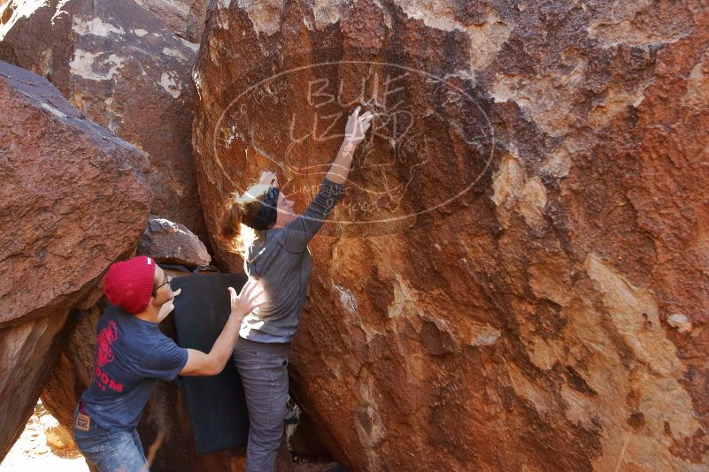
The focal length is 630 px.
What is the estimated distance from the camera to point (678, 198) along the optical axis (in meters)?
1.73

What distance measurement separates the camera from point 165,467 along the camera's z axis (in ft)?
8.66

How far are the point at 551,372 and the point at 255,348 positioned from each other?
3.31 feet

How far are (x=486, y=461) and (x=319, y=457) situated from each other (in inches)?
43.7

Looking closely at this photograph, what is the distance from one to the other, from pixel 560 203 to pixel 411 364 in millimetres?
835

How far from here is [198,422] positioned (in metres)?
2.43

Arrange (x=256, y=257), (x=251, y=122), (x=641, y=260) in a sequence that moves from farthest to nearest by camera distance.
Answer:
(x=251, y=122) → (x=256, y=257) → (x=641, y=260)

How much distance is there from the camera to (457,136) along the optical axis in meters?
2.03

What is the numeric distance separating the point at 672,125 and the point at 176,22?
10.1 ft

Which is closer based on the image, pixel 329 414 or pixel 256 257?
pixel 256 257

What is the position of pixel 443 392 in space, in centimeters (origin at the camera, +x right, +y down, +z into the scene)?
(32, 57, 227)

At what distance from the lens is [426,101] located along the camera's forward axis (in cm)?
208

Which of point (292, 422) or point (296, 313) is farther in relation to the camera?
point (292, 422)

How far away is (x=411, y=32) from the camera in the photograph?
2.07 m

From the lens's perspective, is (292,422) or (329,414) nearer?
(329,414)

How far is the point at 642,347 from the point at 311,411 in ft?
5.04

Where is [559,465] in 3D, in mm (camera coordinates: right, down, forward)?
(663, 742, 2037)

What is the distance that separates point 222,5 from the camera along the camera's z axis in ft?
8.46

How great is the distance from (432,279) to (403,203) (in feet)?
0.94

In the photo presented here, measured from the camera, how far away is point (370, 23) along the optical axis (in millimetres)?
2129

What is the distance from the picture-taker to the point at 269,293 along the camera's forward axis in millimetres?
2141

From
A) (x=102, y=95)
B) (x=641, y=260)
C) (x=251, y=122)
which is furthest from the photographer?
(x=102, y=95)

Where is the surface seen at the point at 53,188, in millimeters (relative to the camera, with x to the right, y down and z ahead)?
(-959, -151, 2010)
